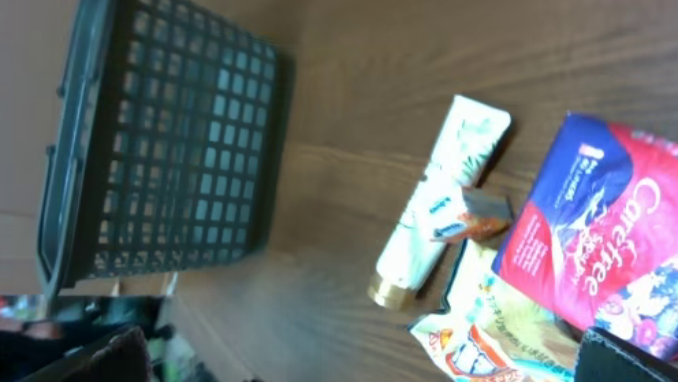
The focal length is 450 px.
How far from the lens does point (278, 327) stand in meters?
0.65

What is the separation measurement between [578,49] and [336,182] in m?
0.32

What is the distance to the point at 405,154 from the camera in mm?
493

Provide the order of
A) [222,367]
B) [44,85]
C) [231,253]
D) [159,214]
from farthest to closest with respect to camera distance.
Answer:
1. [44,85]
2. [222,367]
3. [231,253]
4. [159,214]

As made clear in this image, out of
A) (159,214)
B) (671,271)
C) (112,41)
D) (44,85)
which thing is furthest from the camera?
(44,85)

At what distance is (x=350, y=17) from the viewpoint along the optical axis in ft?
2.00

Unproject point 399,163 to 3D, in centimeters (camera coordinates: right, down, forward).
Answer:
(6.9, -3.1, 49.7)

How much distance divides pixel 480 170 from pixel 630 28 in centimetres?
15.7

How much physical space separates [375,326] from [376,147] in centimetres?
20.7

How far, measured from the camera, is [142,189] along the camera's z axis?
1.821ft

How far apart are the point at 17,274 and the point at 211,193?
540mm

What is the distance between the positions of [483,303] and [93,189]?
439 millimetres

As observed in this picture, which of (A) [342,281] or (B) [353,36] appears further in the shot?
(B) [353,36]

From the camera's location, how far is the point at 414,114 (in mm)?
490

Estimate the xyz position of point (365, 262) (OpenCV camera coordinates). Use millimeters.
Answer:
(32, 83, 522)

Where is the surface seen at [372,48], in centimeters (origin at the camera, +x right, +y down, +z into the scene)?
(4.3, -18.1, 56.1)

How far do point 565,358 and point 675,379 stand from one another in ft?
0.82

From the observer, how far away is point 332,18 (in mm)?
642

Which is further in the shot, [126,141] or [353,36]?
[353,36]

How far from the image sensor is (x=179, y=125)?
577 mm

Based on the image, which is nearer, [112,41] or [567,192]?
[567,192]

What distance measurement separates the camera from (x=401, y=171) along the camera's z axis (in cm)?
49.4

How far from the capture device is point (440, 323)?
0.39 metres
